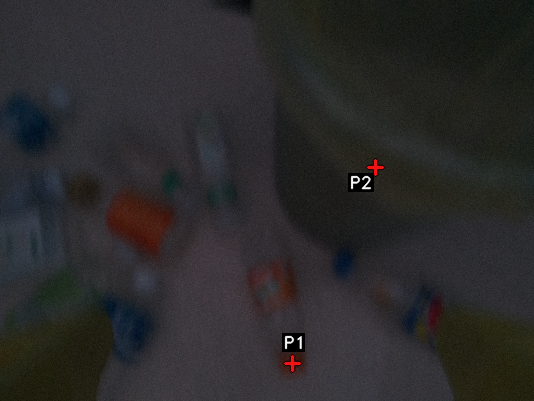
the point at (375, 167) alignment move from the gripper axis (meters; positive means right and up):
+0.058, +0.010
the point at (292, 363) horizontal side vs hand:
right
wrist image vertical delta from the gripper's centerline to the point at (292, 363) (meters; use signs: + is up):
-0.232
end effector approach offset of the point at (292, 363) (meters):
0.167
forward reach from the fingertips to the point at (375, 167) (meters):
0.105
